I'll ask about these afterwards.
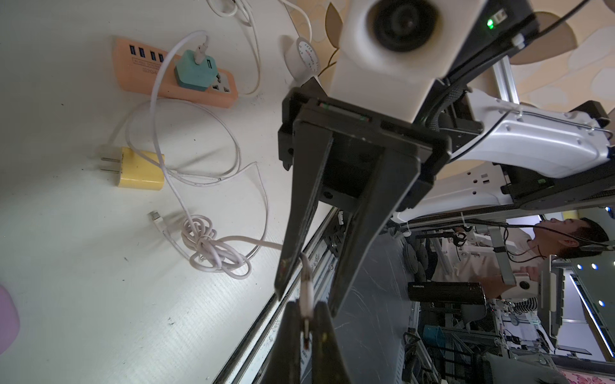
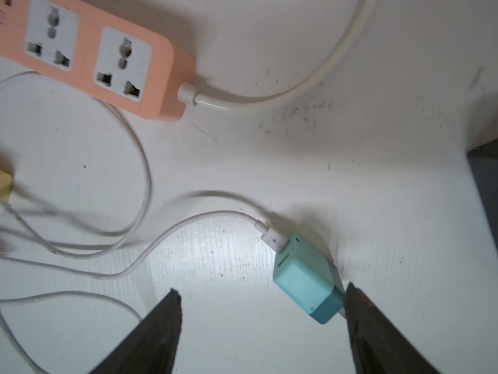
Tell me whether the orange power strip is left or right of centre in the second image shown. left
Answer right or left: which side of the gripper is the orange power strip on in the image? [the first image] left
